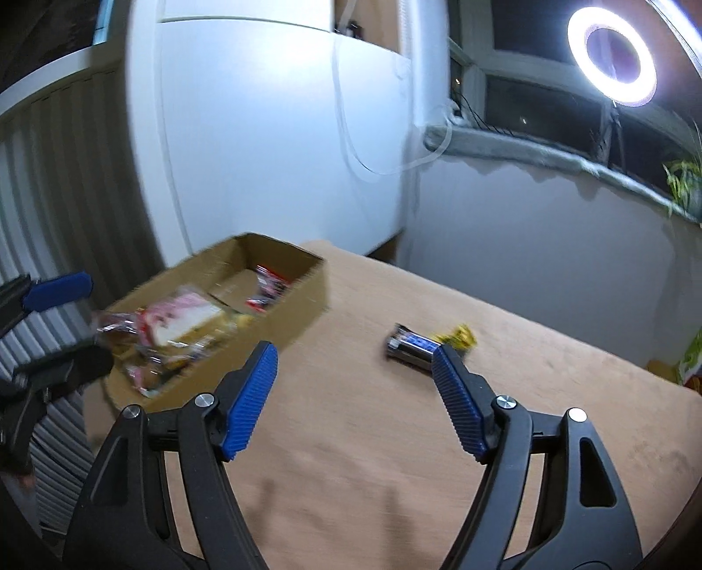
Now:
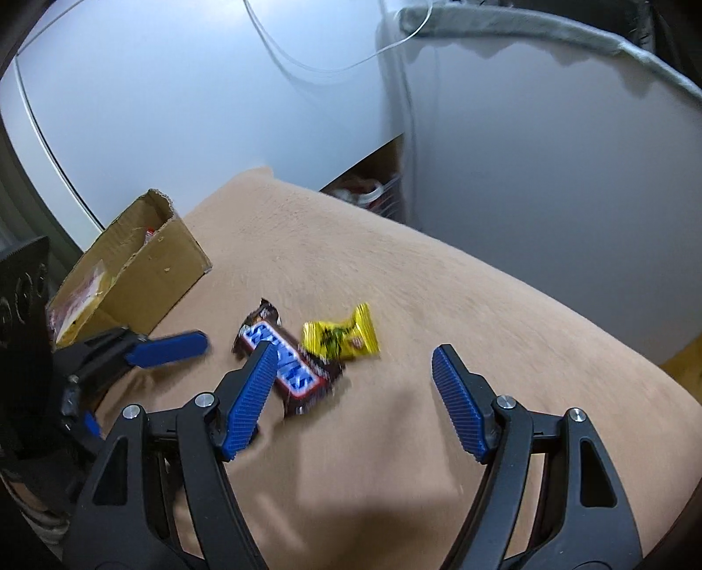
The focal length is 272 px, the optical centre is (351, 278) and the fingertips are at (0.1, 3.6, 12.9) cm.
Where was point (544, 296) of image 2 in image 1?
[540, 326]
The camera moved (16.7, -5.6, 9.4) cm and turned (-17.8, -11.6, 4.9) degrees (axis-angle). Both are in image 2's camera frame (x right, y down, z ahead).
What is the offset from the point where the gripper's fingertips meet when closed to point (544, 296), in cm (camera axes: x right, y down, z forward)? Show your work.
Same point in image 1: (540, 326)
Lens distortion: too large to triangulate
Estimated depth ≈ 14.0 cm
Right of the camera ≈ 12.2 cm
Down from the camera ≈ 1.1 cm
From the fingertips = (right, down, depth) - fingertips = (12.2, 1.1, 14.0) - (0.1, 3.6, 12.9) = (12.1, -2.5, 1.1) cm
Between the fingers? no
